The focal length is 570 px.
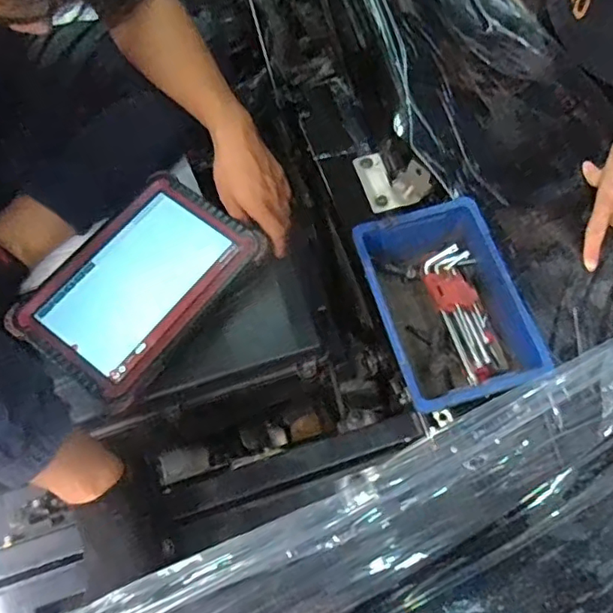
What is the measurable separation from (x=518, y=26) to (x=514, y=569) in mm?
786

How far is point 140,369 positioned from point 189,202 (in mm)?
220

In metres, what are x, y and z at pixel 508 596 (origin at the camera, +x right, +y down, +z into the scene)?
(0.155, 0.224, 0.442)

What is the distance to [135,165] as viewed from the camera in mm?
863

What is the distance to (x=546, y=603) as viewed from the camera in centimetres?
43.8

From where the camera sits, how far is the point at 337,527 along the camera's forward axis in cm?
53.5

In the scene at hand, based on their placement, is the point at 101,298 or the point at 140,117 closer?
the point at 101,298

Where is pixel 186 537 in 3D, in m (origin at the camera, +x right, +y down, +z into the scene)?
(-0.134, 0.258, 0.642)

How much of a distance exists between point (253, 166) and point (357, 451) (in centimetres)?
35.7

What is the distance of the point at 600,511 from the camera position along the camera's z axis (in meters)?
0.471

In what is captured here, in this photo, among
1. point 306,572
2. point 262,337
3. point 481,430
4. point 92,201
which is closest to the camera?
point 306,572

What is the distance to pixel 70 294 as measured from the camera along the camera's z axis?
26.83 inches

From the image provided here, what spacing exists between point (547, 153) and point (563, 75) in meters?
0.190

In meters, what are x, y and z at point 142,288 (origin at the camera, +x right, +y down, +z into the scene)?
(-0.197, -0.022, 0.688)

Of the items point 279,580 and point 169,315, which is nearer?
point 279,580

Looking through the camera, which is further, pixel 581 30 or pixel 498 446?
pixel 581 30

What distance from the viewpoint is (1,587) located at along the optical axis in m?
0.647

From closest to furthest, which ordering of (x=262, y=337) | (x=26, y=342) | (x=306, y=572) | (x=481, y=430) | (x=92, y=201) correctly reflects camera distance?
(x=306, y=572) → (x=481, y=430) → (x=26, y=342) → (x=262, y=337) → (x=92, y=201)

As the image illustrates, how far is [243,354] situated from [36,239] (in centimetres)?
29.8

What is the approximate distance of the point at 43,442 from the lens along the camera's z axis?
523mm

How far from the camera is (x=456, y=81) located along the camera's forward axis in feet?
2.471

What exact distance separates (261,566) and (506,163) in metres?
0.554

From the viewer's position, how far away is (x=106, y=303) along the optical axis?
0.681 metres
